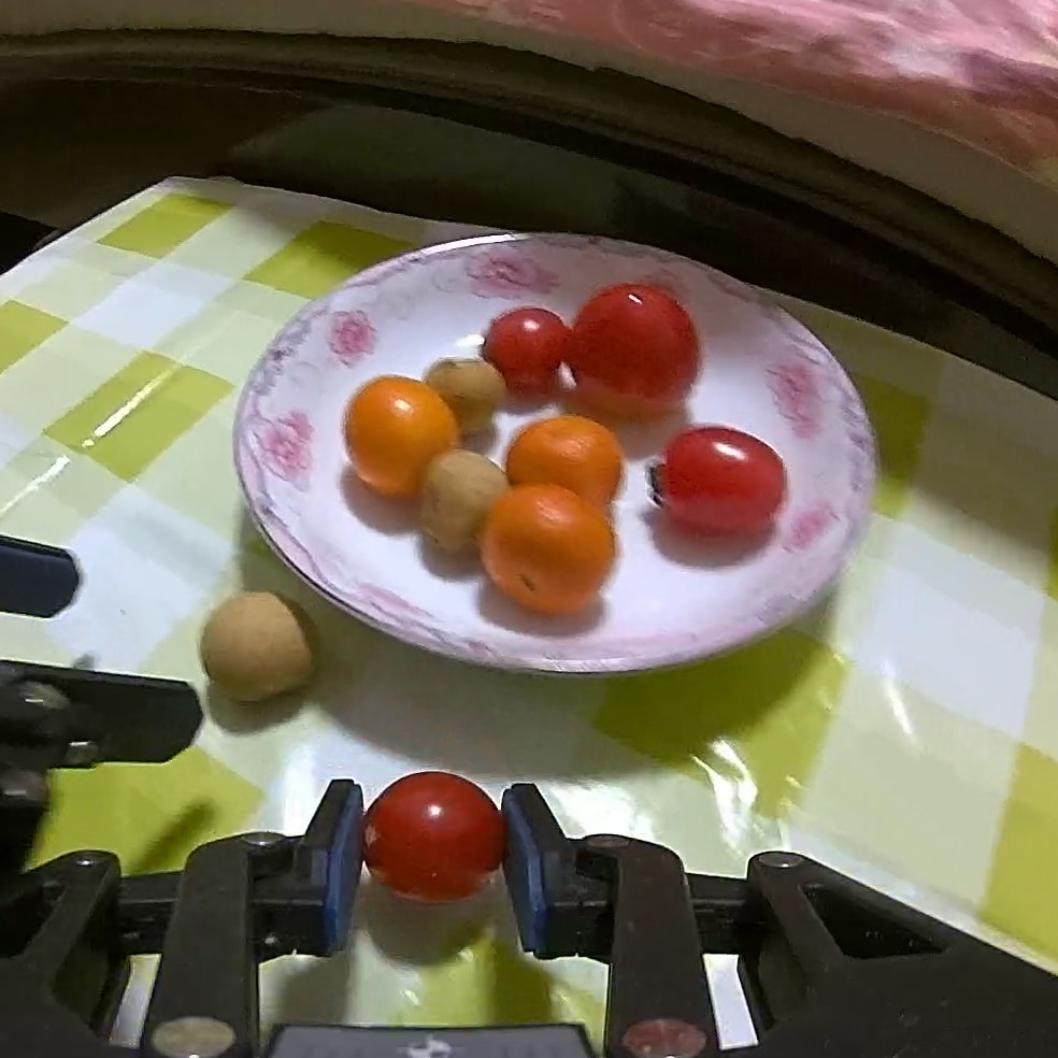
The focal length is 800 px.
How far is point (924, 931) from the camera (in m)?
0.07
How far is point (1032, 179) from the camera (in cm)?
16.4
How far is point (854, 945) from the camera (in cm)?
7.5
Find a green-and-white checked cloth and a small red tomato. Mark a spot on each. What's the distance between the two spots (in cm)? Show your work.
Green-and-white checked cloth: pixel (1012, 730), depth ≈ 17.7 cm
Small red tomato: pixel (433, 835), depth ≈ 13.0 cm
Offset in the image plane ≈ 16.0 cm
Depth offset = 17.7 - 13.0 = 4.7 cm
Straight-line distance = √(offset in the image plane² + depth offset²) = √(16.0² + 4.7²) = 16.7 cm
